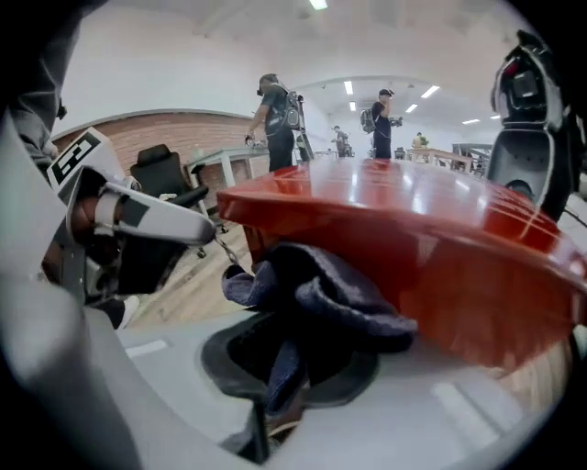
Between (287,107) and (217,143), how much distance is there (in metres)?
1.271

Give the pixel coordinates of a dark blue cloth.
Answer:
(321, 295)

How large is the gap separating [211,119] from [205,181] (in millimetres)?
934

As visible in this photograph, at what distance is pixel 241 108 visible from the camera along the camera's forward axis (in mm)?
1805

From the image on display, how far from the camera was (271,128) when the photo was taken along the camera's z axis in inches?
46.52

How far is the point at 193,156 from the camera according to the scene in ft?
4.653

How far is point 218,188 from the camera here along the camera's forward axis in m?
1.896

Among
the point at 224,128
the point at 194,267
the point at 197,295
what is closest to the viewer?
the point at 197,295

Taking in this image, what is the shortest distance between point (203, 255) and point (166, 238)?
1.080 meters

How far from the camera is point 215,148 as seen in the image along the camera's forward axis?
1681mm

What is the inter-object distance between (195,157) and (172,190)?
0.642 meters

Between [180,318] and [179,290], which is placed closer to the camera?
[180,318]

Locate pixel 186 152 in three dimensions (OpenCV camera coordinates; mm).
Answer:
(-1366, -1024, 1336)

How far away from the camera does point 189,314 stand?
54.3 centimetres

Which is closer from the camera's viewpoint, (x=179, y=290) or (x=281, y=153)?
(x=179, y=290)

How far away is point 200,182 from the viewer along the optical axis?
1.093 metres

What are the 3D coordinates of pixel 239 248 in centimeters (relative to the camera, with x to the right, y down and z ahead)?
(-42.4, 10.9, 101.9)

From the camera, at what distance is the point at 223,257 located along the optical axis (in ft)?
3.088
